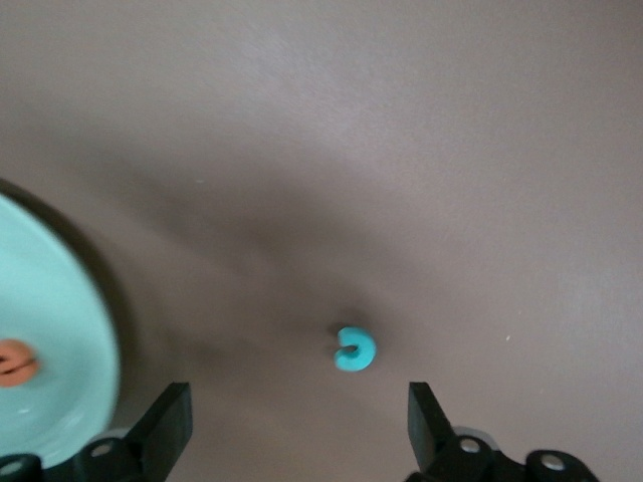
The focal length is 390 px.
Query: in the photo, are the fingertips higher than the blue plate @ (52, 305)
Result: no
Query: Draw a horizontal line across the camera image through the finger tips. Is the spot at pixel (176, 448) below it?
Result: yes
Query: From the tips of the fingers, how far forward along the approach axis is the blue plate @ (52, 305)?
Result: 4.7 cm
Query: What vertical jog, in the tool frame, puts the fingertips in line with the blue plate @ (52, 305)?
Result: 2.5 cm up
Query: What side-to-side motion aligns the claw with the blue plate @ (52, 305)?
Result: 13.7 cm to the left
